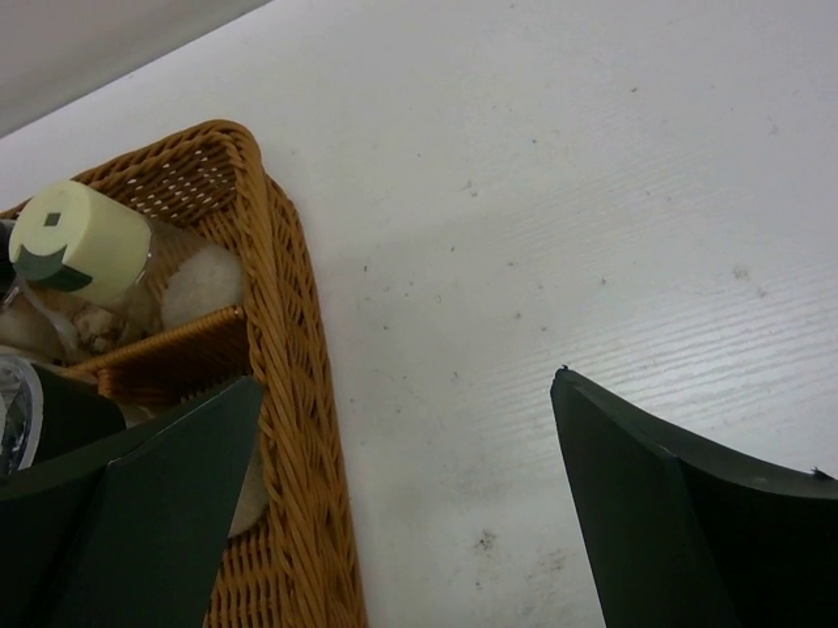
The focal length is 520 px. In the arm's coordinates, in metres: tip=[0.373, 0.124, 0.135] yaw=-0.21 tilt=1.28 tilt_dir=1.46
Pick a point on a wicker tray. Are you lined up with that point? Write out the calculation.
Wicker tray: pixel (290, 572)
Going straight down, the gripper lands at: (489, 443)
Gap right in the picture ≈ -0.068 m
Gap up in the picture ≈ -0.054 m
Picture right, in the arm's axes = (cos(yaw), sin(yaw)) = (cos(-0.21), sin(-0.21)) = (0.978, -0.208)
Picture up, in the arm's axes = (-sin(yaw), cos(yaw)) = (0.208, 0.978)
Move = gap right * picture right + gap up * picture up = -0.068 * (0.978, -0.208) + (-0.054) * (0.208, 0.978) = (-0.078, -0.039) m
New position = tip + move = (0.373, 0.124) + (-0.078, -0.039) = (0.295, 0.085) m
Length of the move = sqrt((-0.078)^2 + (-0.039)^2) = 0.087 m
Lined up (within 0.02 m)? 0.087 >= 0.02, so no
